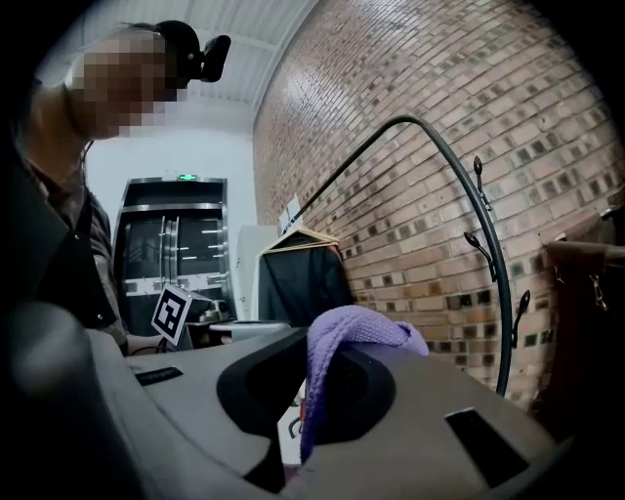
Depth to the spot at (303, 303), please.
Around 73.6 centimeters.

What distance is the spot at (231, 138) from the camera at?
Depth: 279.4 centimeters.

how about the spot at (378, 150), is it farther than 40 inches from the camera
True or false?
false

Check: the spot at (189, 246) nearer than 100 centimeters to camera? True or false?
false

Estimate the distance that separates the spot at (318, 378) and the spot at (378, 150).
Roughly 82.8 centimeters in a straight line.

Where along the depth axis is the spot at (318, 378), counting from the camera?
Approximately 7.7 centimeters.

